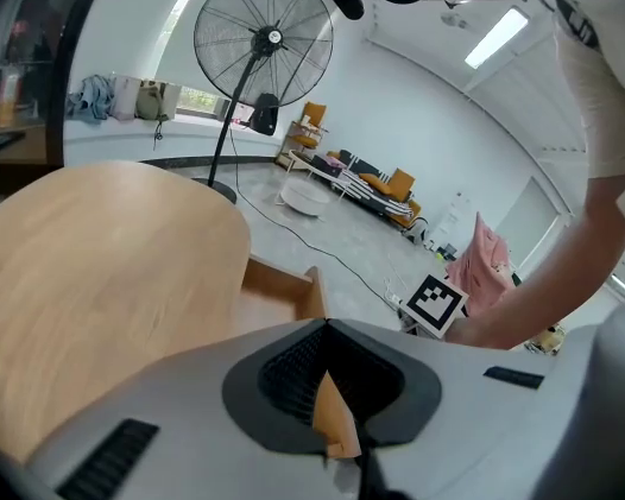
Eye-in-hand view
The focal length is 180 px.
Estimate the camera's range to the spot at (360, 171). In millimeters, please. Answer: 2935 millimeters.
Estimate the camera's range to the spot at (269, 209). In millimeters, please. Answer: 1409 millimeters.
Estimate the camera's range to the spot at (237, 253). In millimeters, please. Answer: 303 millimeters.
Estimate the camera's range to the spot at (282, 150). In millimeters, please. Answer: 2420 millimeters.
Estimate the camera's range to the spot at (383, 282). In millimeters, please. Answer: 1328 millimeters.
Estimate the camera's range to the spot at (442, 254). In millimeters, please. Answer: 2831 millimeters.
